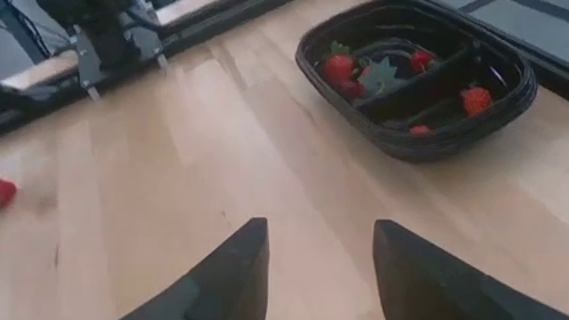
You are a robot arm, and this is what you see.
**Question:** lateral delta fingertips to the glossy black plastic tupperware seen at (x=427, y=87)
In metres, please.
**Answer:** Right 0.117 m

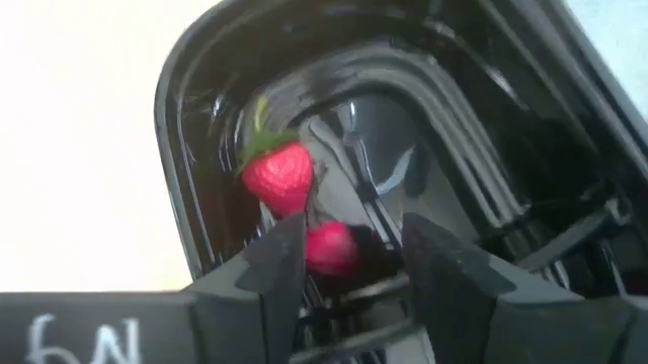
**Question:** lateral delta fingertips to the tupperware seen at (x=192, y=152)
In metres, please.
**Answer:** Left 0.058 m

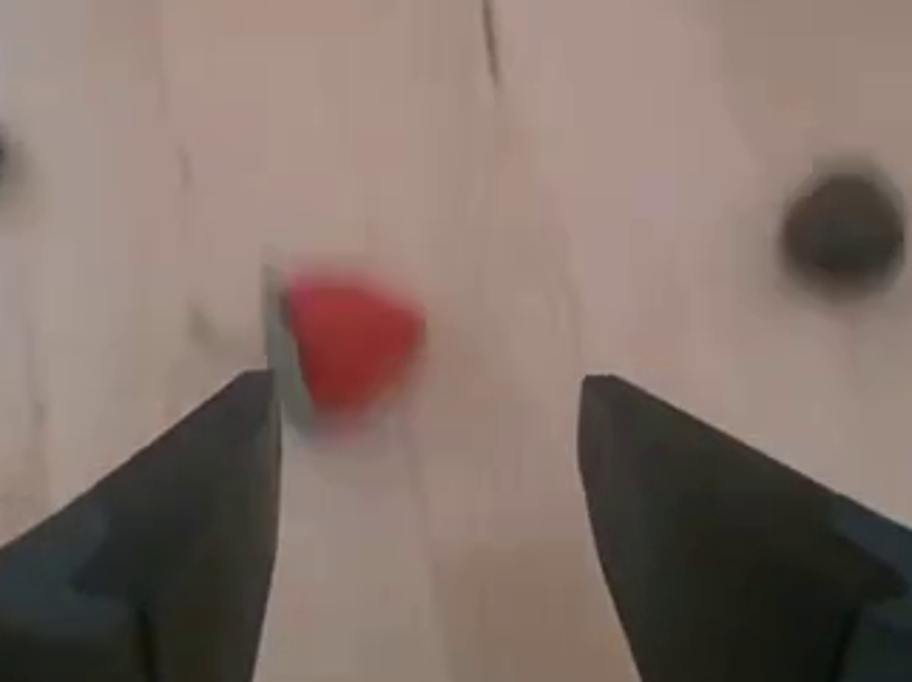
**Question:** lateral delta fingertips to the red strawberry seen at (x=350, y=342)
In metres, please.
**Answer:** Left 0.013 m

